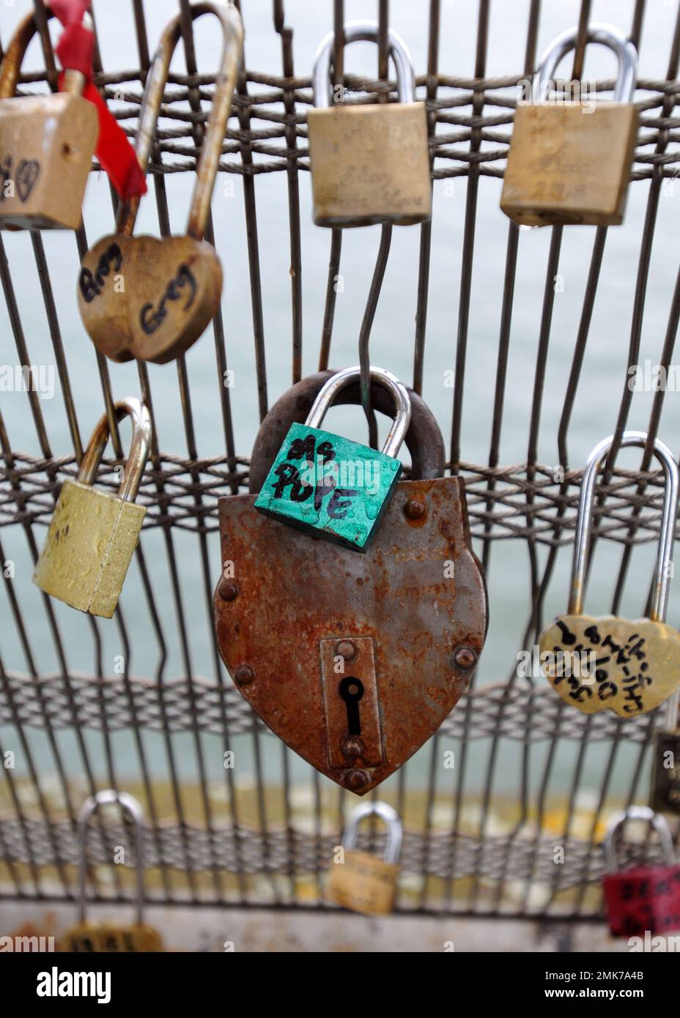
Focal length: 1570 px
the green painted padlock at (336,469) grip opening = 38 mm
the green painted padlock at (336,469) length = 58 mm
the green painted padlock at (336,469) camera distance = 507 mm
